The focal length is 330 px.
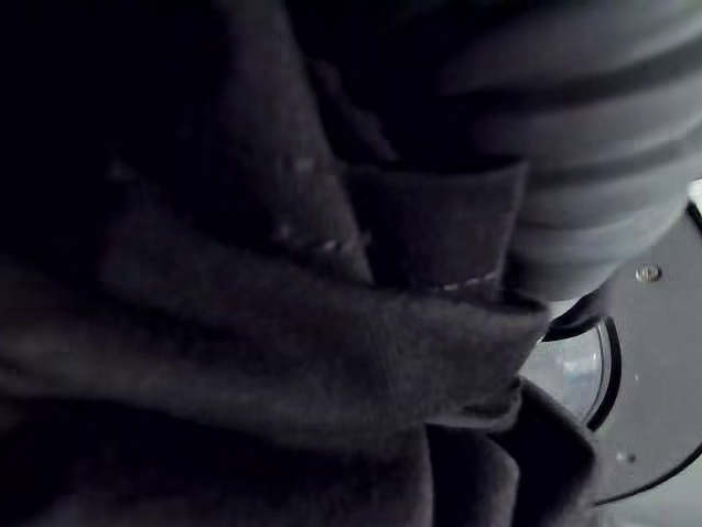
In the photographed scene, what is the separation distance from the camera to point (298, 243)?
0.206 ft

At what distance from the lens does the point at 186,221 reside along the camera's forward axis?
61 mm

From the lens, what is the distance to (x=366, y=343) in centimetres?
6.3

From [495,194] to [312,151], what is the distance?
0.038 metres

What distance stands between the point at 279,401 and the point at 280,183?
4.0 centimetres

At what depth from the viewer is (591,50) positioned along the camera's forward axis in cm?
6.0

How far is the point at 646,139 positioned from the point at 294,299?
81 millimetres

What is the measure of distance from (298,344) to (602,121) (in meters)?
0.075

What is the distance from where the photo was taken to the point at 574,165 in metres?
0.073

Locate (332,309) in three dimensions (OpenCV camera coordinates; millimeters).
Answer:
(-4, 9, 62)

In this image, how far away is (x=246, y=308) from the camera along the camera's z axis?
0.061 m

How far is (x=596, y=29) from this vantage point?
0.189 feet

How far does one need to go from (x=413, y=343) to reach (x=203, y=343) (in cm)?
3.9

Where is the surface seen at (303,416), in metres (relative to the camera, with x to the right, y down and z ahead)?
(-0.009, 0.028, 0.061)

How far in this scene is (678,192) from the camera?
0.079m

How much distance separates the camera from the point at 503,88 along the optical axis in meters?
0.069

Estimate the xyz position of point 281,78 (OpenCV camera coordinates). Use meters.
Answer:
(-0.013, -0.034, 0.064)
